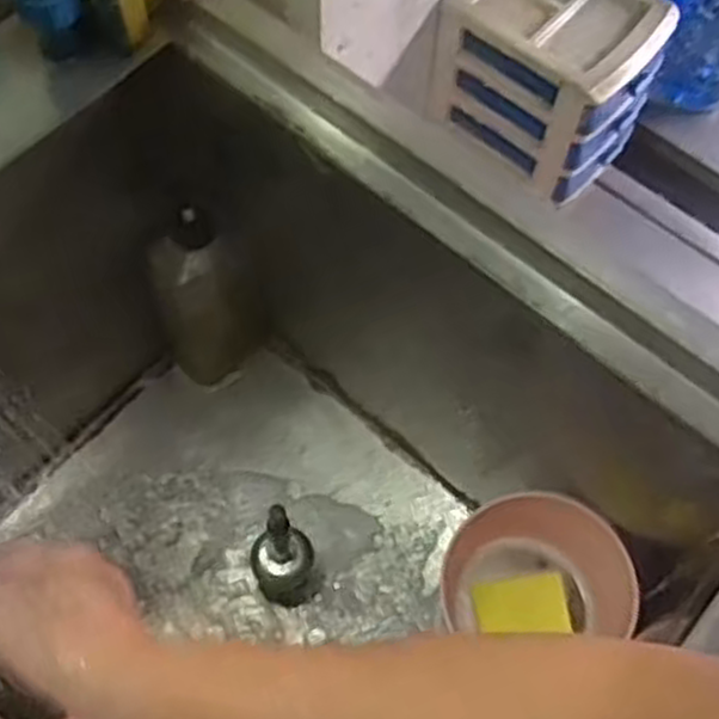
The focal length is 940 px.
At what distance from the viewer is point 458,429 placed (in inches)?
38.38

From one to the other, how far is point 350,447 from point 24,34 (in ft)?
1.582

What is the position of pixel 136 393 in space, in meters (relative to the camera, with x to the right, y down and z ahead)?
(-0.233, 0.036, 0.987)

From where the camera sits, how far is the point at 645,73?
80.8 centimetres

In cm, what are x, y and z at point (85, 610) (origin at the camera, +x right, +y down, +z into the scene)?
(-11.6, 10.7, 40.3)

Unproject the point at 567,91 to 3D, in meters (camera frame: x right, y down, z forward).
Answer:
(0.171, -0.220, 0.759)

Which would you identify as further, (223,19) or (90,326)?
(90,326)

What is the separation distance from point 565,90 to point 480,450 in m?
0.382

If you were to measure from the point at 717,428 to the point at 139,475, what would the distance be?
0.600 meters

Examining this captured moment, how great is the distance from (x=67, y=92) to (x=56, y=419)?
0.436 metres

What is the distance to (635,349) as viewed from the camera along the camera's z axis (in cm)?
56.6

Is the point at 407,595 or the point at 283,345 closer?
the point at 407,595

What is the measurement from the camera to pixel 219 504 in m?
0.930

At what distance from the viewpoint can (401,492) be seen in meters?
0.938

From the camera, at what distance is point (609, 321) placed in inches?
22.50

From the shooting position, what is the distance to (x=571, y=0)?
2.619ft

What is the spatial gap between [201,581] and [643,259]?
531 millimetres

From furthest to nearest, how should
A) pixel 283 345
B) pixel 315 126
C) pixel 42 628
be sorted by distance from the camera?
pixel 283 345, pixel 315 126, pixel 42 628

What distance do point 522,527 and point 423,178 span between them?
347mm

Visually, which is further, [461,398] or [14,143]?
[461,398]

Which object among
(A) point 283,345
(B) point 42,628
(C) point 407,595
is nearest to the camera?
(B) point 42,628

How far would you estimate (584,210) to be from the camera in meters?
0.900

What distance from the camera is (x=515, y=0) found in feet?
2.601
